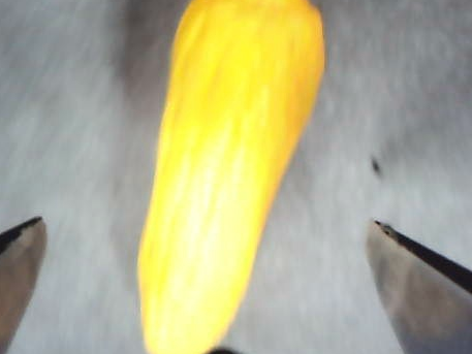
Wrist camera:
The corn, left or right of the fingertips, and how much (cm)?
Right 0.4 cm

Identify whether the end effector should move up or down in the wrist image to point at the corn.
Up

